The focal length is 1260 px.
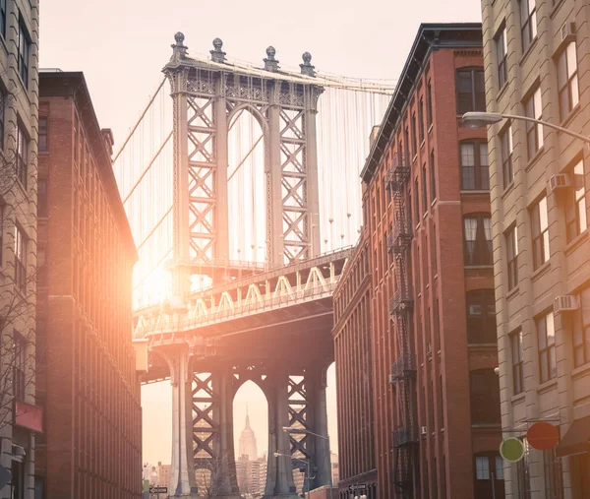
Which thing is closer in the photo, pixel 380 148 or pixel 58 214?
pixel 58 214

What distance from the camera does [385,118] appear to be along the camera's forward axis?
70438mm

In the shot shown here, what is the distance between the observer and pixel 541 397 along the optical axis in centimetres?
3556

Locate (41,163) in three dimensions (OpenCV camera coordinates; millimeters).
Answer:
(-12166, -4111, 60750)

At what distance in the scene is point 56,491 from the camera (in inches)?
2249

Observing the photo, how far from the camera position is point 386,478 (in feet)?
262

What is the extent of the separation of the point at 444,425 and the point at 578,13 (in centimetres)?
2796

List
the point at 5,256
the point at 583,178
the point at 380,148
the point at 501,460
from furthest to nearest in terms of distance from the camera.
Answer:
the point at 380,148 → the point at 501,460 → the point at 5,256 → the point at 583,178

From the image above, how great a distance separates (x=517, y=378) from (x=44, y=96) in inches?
1261

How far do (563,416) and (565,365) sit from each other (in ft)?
4.39

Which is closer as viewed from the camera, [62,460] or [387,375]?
[62,460]

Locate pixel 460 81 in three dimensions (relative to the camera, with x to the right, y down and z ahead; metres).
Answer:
(7.59, -7.71, 57.94)

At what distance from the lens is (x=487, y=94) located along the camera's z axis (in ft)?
137

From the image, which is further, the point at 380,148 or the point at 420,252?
the point at 380,148

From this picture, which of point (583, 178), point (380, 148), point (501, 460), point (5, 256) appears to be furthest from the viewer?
point (380, 148)

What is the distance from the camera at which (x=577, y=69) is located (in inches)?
1225

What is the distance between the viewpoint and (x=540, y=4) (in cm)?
3459

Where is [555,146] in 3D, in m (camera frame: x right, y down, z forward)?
(6.87, -2.73, 33.41)

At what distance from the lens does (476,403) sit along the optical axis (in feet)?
180

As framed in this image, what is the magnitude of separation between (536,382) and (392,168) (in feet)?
105

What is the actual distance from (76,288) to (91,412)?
1047 centimetres

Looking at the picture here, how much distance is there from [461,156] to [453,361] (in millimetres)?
9239

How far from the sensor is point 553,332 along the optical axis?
34.0 meters
